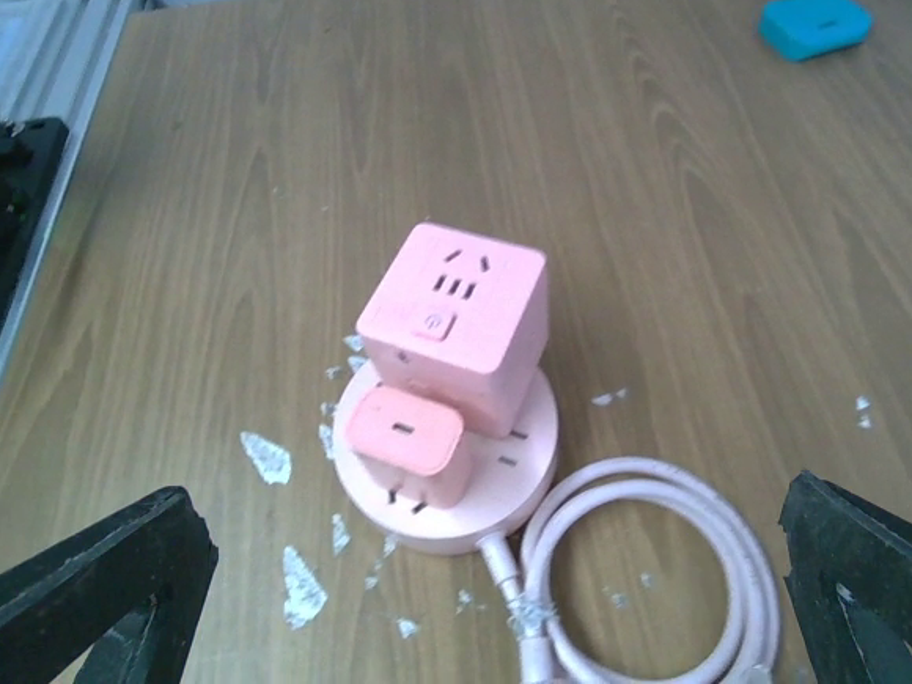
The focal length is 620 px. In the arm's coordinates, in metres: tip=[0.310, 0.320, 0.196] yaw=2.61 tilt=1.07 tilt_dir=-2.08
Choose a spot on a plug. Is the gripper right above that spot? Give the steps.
Plug: at (408, 441)
Where the gripper would land: (516, 645)
Offset right in the picture ≈ -0.037 m
Offset up in the picture ≈ 0.062 m
Picture right, in the arm's axes = (cos(yaw), sin(yaw)) = (cos(2.61), sin(2.61)) = (-0.862, 0.507)
Picture up, in the arm's axes = (-sin(yaw), cos(yaw)) = (-0.507, -0.862)
Move = offset right · picture right + offset up · picture up = -0.037 · (-0.862, 0.507) + 0.062 · (-0.507, -0.862) = (0.000, -0.072) m
Target = tip + move = (0.310, 0.320) + (0.000, -0.072) = (0.310, 0.248) m
Distance to move = √(0.000² + (-0.072)²) = 0.072 m
Lined up (within 0.02 m)? 0.072 ≥ 0.02, so no
